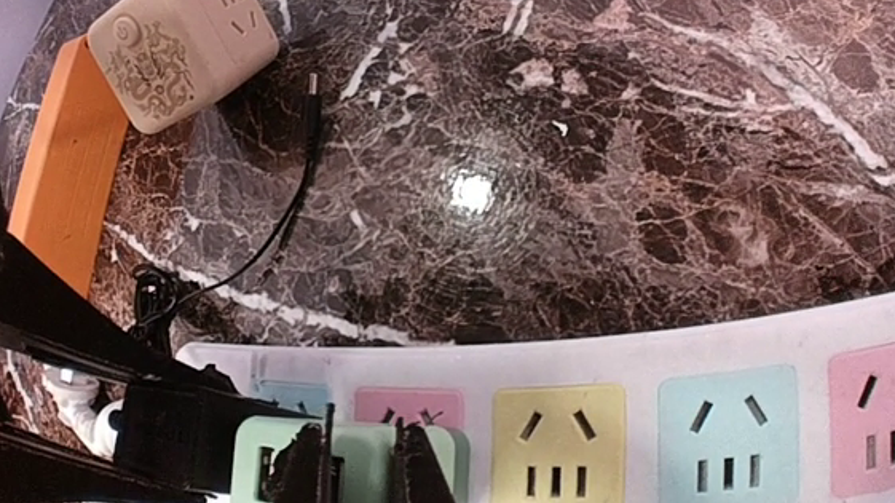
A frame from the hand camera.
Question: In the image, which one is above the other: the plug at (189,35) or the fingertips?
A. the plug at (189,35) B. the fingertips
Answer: A.

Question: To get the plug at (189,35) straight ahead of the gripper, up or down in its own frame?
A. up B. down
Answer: A.

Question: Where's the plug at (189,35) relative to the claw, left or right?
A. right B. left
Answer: B.

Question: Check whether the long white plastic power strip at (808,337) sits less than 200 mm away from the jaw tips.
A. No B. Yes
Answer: B.

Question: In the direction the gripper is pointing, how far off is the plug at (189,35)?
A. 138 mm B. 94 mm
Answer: A.

